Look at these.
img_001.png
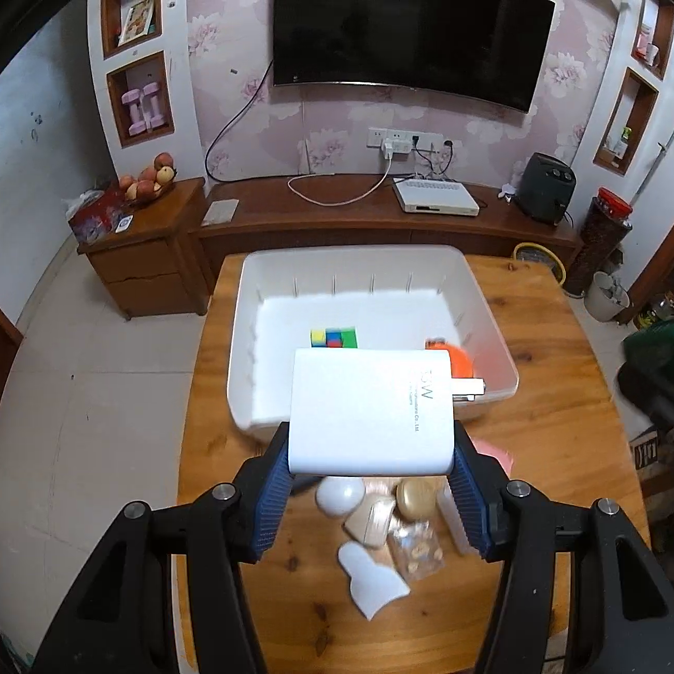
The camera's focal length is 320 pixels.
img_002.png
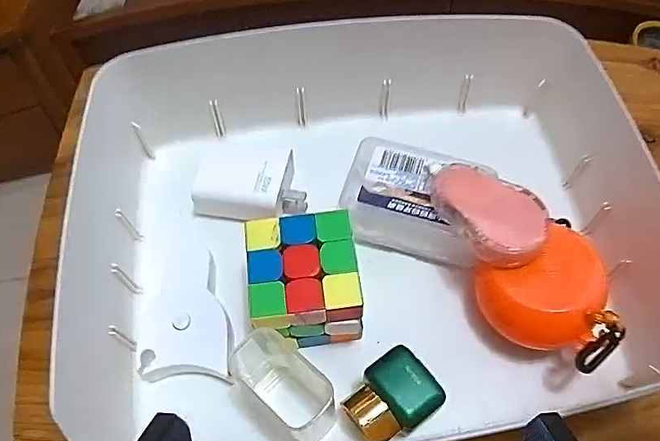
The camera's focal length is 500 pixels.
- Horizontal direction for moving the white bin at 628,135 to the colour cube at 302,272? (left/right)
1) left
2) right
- 1) left
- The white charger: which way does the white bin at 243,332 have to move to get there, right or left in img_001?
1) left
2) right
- 2) right
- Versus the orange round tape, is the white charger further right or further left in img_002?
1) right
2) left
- 2) left
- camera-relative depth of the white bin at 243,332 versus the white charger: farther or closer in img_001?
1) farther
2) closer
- 1) farther
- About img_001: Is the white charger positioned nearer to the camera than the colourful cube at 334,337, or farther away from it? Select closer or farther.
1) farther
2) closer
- 2) closer
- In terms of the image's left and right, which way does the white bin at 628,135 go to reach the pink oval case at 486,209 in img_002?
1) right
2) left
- 2) left
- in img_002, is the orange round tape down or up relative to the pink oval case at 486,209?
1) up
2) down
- 2) down
